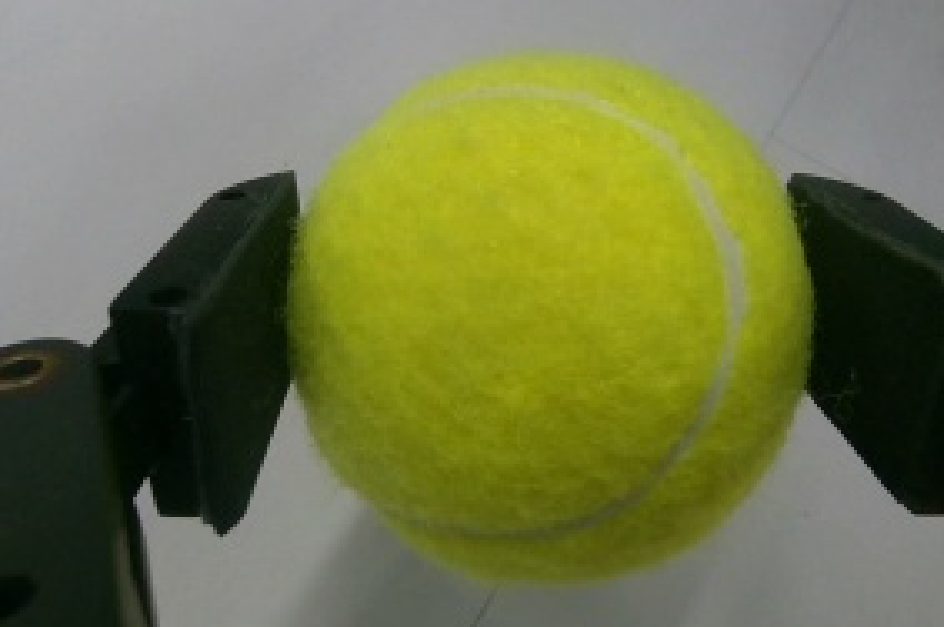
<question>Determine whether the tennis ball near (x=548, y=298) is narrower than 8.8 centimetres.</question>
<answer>yes</answer>
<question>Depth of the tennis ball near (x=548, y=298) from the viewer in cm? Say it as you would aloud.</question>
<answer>eight centimetres</answer>
